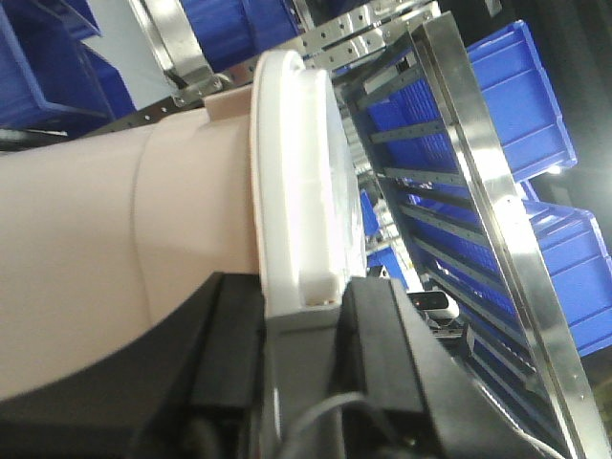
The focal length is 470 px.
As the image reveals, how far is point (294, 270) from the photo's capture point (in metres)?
0.10

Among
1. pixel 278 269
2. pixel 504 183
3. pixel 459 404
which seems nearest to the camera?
pixel 459 404

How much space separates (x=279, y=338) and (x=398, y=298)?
0.086 feet

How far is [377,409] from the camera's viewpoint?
7.1 cm

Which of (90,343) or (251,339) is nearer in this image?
(251,339)

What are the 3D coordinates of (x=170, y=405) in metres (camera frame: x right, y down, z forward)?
(-0.017, 0.027, 0.065)

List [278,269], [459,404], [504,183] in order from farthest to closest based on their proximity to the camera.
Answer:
[504,183]
[278,269]
[459,404]

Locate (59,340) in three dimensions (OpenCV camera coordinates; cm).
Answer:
(-6.2, 3.5, 12.6)

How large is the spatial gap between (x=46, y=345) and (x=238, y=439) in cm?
8.0

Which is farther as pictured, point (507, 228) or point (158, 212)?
point (507, 228)

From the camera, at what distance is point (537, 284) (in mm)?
997

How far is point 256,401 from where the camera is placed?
0.08 m

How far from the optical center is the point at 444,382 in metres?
0.07

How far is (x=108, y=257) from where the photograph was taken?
12.3 centimetres

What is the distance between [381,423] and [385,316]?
0.03m

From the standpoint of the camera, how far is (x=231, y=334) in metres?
0.09

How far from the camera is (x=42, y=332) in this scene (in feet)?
0.41

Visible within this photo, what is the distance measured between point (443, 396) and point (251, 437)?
3.1cm

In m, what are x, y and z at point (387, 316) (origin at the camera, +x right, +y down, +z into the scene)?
(0.018, 0.021, 0.093)

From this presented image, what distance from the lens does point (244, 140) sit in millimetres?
125

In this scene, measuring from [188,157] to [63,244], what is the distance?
40 mm

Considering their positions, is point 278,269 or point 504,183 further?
point 504,183

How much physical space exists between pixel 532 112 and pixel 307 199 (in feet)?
3.79
